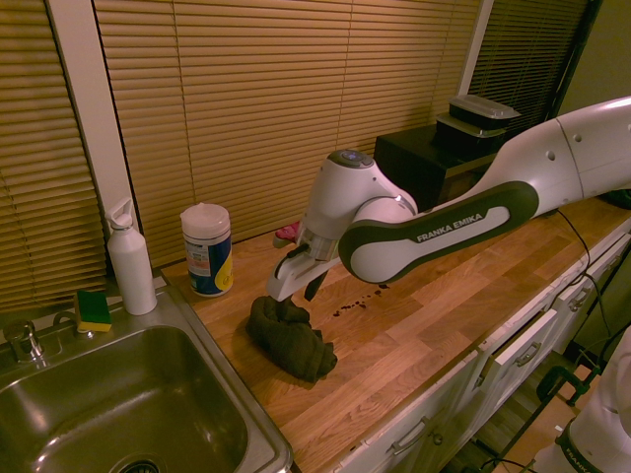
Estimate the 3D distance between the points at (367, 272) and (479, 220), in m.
0.158
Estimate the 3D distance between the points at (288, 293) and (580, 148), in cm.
45.9
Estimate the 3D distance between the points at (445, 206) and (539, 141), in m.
0.135
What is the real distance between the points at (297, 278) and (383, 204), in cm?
19.6
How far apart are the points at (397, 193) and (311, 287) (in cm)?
29.7
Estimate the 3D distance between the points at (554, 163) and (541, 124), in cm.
6.3
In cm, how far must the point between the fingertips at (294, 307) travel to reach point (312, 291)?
5.0
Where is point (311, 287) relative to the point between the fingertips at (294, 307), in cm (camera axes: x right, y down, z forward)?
3.4, -4.1, 0.9
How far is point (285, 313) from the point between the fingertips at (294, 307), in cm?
5.7
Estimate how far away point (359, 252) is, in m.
0.530
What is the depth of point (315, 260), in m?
0.678
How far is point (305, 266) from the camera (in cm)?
65.9
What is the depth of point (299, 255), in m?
0.653
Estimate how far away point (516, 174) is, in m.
0.475
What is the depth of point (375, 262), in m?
0.527
